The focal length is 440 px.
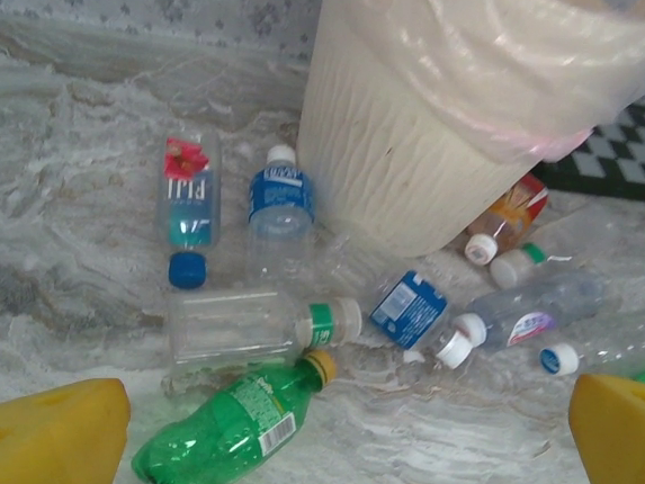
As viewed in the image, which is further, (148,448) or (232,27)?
(232,27)

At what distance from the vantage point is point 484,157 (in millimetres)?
321

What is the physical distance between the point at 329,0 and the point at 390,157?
123mm

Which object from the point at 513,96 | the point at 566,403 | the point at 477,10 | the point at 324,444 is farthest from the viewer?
the point at 566,403

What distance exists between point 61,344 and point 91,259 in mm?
79

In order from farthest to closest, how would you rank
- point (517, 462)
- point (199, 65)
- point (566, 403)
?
point (199, 65) > point (566, 403) > point (517, 462)

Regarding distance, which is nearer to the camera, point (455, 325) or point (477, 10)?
point (477, 10)

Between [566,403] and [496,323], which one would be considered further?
[566,403]

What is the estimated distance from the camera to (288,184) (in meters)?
0.417

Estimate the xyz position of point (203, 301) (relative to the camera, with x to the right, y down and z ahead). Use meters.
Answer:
(-0.090, 0.045, 0.339)

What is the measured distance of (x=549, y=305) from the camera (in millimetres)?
430

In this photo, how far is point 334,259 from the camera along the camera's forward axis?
403 millimetres

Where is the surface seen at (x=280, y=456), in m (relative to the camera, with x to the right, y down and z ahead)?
(-0.033, 0.171, 0.354)

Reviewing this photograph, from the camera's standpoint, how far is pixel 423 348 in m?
0.422

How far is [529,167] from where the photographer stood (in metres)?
0.353

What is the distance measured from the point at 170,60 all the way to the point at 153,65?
0.024 metres

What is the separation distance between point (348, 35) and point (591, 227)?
37.8cm

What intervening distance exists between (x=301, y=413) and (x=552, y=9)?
0.304 metres

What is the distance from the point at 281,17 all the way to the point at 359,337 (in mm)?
435

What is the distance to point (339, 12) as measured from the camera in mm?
305

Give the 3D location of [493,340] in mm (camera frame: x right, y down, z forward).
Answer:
(162, 93, 411)

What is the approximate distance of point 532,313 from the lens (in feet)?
1.368

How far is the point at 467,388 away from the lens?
42.0cm
